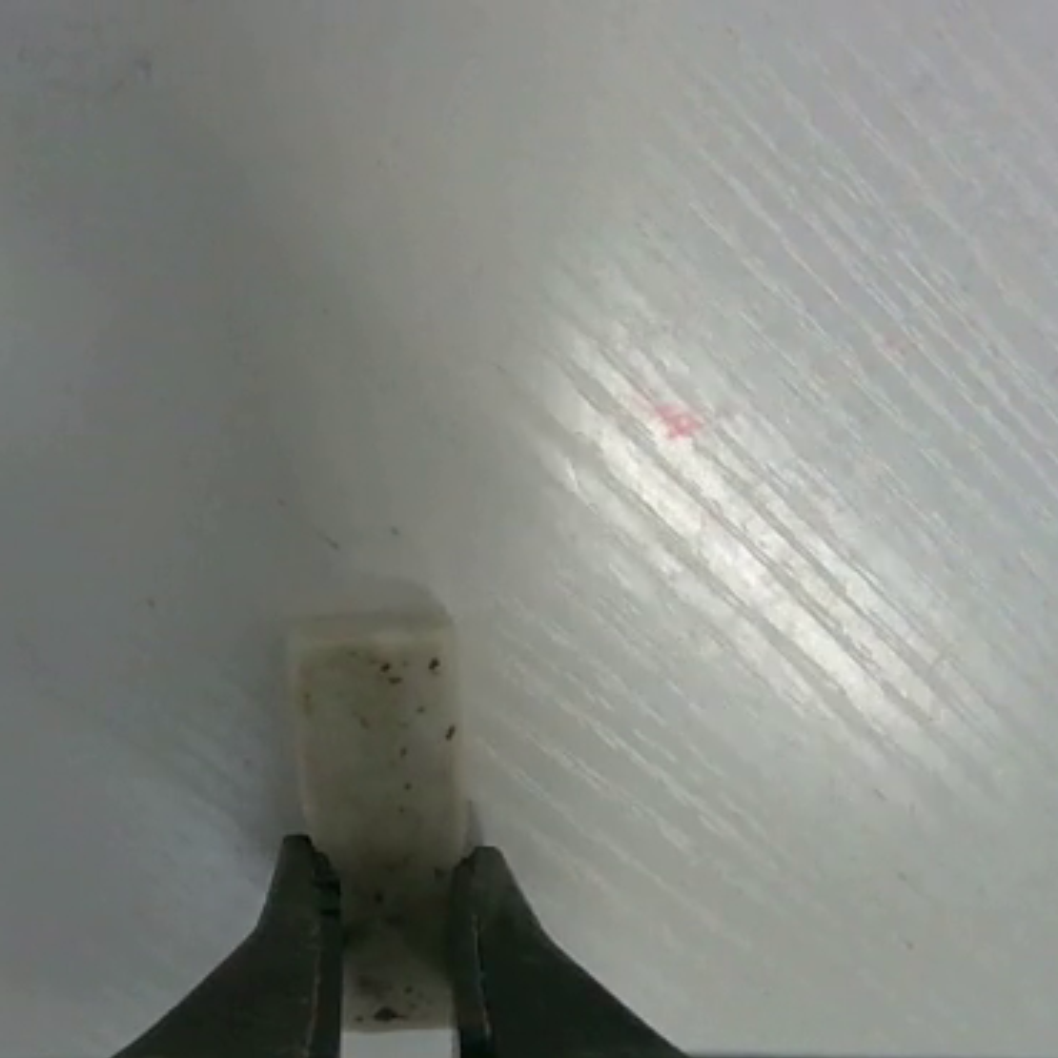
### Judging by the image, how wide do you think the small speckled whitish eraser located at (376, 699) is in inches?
In reality, the small speckled whitish eraser located at (376, 699) is 0.7 inches wide.

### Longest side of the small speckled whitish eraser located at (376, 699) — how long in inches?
The longest visible dimension of the small speckled whitish eraser located at (376, 699) is 2.0 inches.

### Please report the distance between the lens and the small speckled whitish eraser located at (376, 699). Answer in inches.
Judging by eye, the small speckled whitish eraser located at (376, 699) is 5.0 inches from the camera.

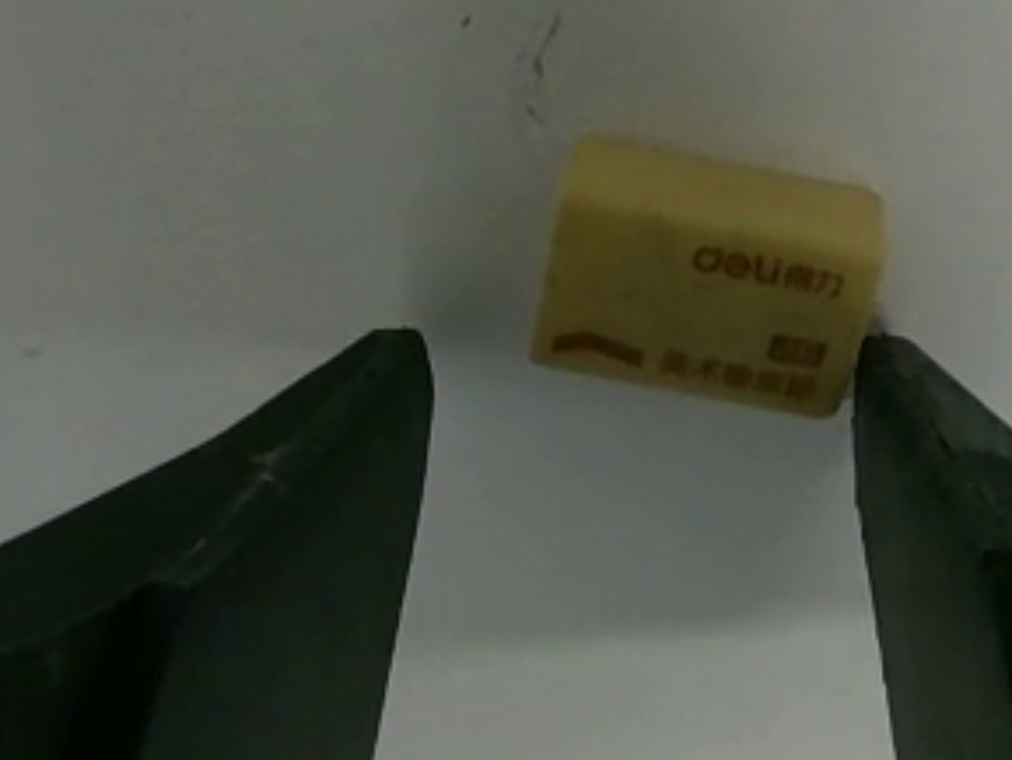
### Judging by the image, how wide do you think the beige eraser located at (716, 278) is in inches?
In reality, the beige eraser located at (716, 278) is 1.2 inches wide.

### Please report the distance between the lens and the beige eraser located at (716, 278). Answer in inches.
Judging by eye, the beige eraser located at (716, 278) is 5.2 inches from the camera.

